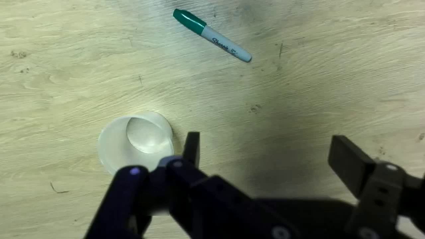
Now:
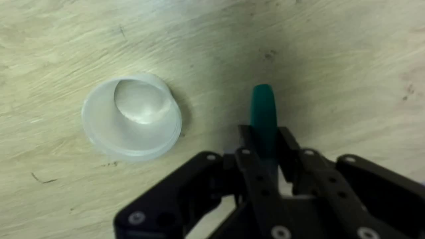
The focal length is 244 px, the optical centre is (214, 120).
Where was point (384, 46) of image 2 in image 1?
[354, 111]
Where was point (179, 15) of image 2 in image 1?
[184, 72]
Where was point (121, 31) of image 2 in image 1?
[140, 79]
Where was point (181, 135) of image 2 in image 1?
hidden
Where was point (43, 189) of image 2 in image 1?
[57, 198]
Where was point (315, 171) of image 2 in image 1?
on the gripper
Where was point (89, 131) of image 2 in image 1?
[101, 153]
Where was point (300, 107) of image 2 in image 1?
[281, 154]
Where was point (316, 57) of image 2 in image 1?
[294, 114]
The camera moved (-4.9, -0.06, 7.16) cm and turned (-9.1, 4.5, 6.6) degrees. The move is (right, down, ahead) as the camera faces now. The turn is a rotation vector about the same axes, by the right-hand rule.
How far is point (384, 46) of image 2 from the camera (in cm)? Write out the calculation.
Same point in image 1: (354, 111)
Lens distortion: small
With the camera's turn undone = (354, 111) rotated by (9.1, -4.5, -6.6) degrees = (328, 58)
Disparity in x = 328 - 384 = -56 px
Pixels from centre = 328 - 214 = 114 px
Depth = (focal length * move right - pixels from centre * move ahead) / disparity = (244 * (-4.9) - 114 * 7.16) / (-56) = (-1195.6 - 816.24) / (-56) = -2011.84 / (-56) = 35.9 cm
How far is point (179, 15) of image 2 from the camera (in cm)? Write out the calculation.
Same point in image 1: (184, 72)
Lens distortion: small
With the camera's turn undone = (184, 72) rotated by (9.1, -4.5, -6.6) degrees = (155, 34)
Disparity in x = 155 - 179 = -24 px
Pixels from centre = 155 - 214 = -59 px
Depth = (focal length * move right - pixels from centre * move ahead) / disparity = (244 * (-4.9) - (-59) * 7.16) / (-24) = (-1195.6 - (-422.44)) / (-24) = -773.16 / (-24) = 32.2 cm
